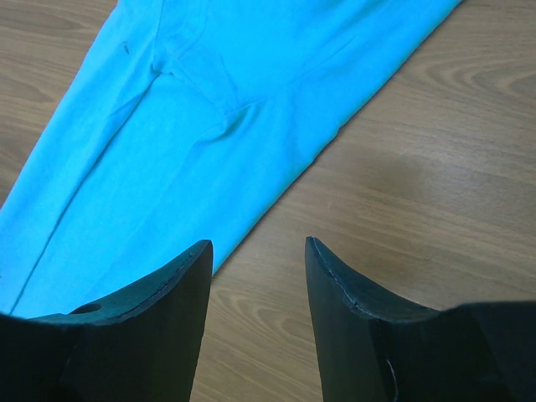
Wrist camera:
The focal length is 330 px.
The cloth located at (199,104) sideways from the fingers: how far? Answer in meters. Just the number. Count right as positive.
-0.054
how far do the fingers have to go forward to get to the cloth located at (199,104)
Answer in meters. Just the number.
0.167
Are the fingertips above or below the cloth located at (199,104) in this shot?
below
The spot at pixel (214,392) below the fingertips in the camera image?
yes
